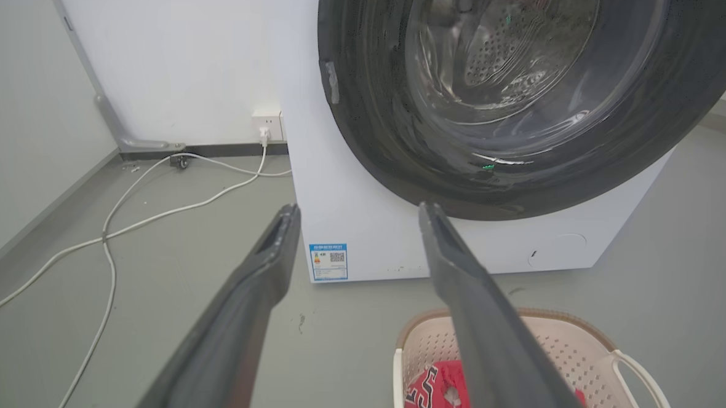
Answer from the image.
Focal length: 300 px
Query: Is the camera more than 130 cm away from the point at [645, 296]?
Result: No
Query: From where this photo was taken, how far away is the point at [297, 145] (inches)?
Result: Somewhere near 16.5 in.
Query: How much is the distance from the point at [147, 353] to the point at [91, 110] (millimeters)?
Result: Estimated: 804 mm.
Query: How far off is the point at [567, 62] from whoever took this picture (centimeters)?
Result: Looks like 38.6 cm.
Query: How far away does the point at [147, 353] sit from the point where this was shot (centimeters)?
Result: About 55.8 cm.
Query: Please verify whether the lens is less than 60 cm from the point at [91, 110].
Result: No
